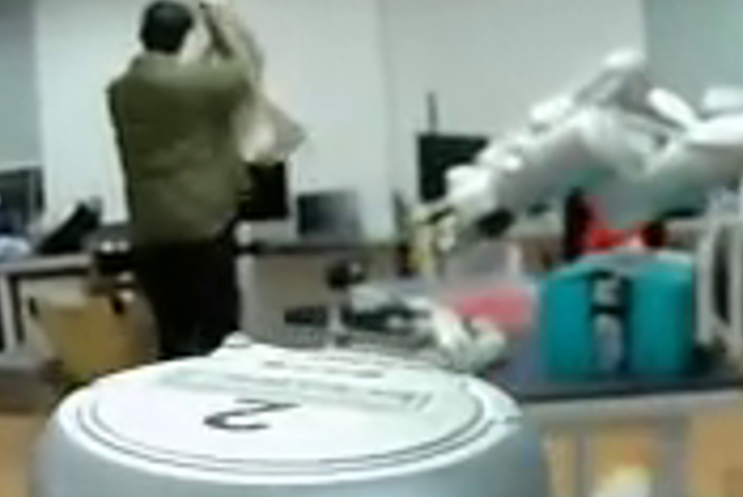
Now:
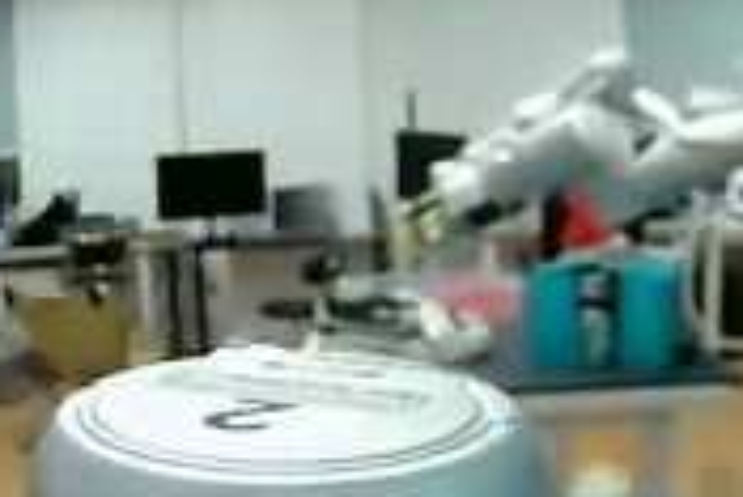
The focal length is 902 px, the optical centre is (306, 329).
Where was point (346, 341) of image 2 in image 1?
[356, 347]
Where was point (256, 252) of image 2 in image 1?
[281, 258]
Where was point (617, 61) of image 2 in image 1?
[633, 62]
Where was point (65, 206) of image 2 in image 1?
[89, 214]
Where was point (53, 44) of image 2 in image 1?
[73, 54]
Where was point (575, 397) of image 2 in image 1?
[588, 403]
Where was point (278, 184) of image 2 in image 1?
[300, 190]
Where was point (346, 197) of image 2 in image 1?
[369, 201]
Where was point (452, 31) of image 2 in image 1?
[471, 33]
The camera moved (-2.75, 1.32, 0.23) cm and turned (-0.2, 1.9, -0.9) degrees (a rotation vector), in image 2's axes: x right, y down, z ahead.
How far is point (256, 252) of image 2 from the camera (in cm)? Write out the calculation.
Match in image 1: (281, 258)
Lens distortion: small
Without the rotation = (281, 258) rotated by (0.2, -1.9, 0.9) degrees = (252, 254)
Disparity in x = 252 - 256 = -4 px, too small to triangulate
Depth by eye: about 491.2 cm
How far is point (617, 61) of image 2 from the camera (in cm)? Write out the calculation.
Match in image 1: (633, 62)
Lens distortion: too large to triangulate
Depth by eye: about 216.3 cm
